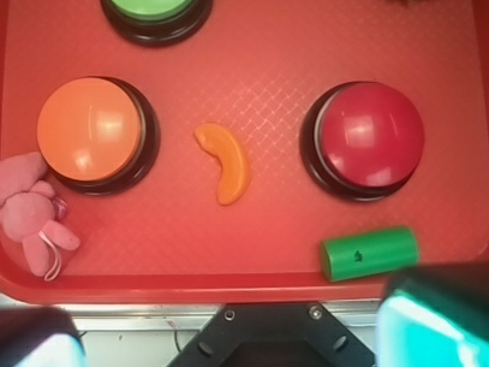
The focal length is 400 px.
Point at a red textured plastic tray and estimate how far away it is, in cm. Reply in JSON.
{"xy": [270, 49], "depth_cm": 30.5}
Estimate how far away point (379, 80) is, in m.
0.304
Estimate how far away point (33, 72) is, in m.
0.301
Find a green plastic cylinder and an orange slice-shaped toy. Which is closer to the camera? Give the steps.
Green plastic cylinder: pixel (368, 253), depth ≈ 26.4 cm
Orange slice-shaped toy: pixel (225, 163), depth ≈ 29.1 cm
Compare the depths: 26.4 < 29.1
Closer to the camera: green plastic cylinder
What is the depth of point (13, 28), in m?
0.303
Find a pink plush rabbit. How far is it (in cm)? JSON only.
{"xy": [23, 207], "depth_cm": 26.5}
